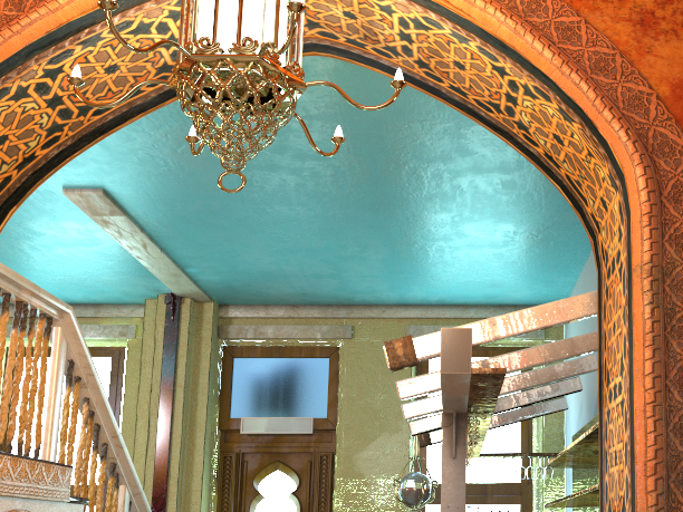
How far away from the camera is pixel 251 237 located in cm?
987

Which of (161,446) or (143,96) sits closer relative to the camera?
(143,96)

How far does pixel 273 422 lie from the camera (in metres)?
12.2

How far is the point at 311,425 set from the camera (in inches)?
478

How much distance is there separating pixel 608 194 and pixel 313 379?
798 cm

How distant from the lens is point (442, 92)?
5.81 metres

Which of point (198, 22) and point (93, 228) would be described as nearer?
point (198, 22)

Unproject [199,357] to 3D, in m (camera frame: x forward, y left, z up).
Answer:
(12.18, 1.74, -1.28)

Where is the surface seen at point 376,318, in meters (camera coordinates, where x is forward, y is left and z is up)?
(12.40, -0.46, -0.81)

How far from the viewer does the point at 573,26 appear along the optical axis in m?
4.72

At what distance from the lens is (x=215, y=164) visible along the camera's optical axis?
8.08 meters

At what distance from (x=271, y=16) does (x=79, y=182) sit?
5292mm

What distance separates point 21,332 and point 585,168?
12.6ft

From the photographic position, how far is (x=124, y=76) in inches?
224

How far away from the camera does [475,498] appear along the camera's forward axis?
11.7 m

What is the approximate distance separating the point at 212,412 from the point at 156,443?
2.94ft

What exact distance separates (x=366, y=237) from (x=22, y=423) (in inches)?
162

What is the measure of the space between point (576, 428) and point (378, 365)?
111 inches

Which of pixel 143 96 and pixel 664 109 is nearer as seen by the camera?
pixel 664 109

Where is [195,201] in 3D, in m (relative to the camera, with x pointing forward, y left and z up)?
(8.94, 1.29, 0.47)

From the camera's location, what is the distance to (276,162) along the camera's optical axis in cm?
796

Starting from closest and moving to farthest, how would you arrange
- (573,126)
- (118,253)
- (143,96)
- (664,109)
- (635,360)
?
(635,360), (664,109), (573,126), (143,96), (118,253)

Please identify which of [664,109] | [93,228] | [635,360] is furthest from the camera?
[93,228]
